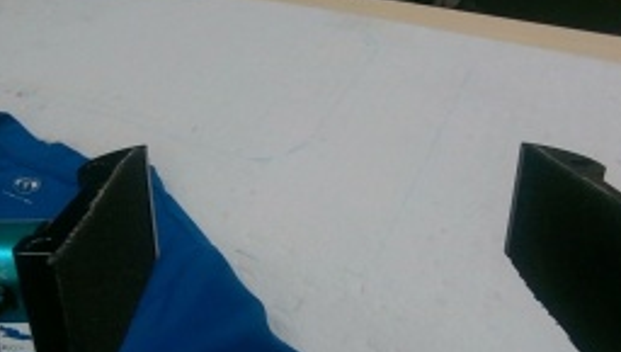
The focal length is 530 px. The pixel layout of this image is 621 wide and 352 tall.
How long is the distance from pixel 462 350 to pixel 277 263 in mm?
93

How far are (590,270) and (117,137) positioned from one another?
314mm

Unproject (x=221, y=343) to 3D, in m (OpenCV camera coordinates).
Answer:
(-0.038, 0.071, 0.220)

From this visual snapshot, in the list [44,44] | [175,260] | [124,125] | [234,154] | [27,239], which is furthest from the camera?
[44,44]

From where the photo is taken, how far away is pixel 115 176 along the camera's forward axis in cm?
9.0

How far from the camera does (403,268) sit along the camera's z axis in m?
0.26

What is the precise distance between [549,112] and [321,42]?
0.585 ft

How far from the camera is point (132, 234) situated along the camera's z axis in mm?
95

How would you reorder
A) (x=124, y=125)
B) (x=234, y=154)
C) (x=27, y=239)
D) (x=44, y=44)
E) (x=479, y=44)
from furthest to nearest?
(x=44, y=44) → (x=479, y=44) → (x=124, y=125) → (x=234, y=154) → (x=27, y=239)

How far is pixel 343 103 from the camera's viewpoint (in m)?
0.36

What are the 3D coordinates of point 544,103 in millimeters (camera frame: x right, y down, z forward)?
(152, -47, 353)

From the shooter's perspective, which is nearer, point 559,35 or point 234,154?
point 234,154

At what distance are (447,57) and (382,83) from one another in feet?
0.20

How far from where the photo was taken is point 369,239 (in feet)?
0.89

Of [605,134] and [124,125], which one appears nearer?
[605,134]

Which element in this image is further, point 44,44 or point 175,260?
point 44,44

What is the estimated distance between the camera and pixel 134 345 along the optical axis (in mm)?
226

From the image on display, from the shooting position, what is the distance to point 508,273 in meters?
0.25

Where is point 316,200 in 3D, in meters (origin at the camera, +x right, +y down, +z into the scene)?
(0.003, 0.014, 0.294)

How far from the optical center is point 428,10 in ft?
1.53

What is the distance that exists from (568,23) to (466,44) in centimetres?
60.2

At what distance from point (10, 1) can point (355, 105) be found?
1.323 feet

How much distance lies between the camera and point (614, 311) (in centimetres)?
8.0
